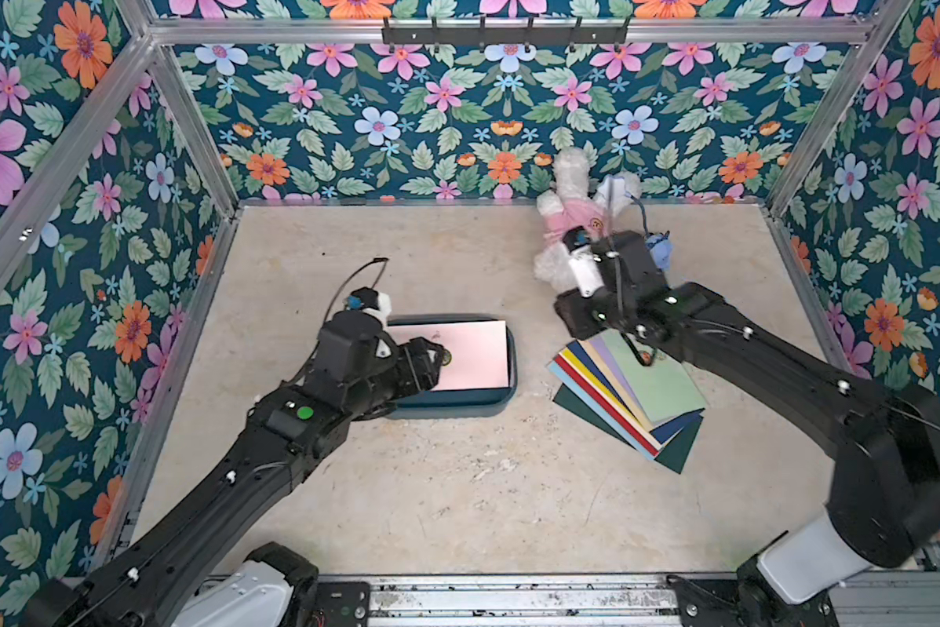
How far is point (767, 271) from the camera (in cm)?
111.4
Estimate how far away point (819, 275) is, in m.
1.13
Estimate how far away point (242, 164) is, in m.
1.19
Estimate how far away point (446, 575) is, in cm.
78.8
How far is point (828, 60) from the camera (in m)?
1.00
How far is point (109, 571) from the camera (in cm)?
42.9
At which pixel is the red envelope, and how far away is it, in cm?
(563, 363), 97.9 cm
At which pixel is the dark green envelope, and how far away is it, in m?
(675, 458), 0.887 m
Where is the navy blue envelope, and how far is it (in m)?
(661, 433), 0.895 m
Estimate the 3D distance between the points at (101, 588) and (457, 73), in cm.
86.9
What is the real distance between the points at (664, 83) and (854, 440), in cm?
76.6
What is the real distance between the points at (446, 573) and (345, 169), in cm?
77.3
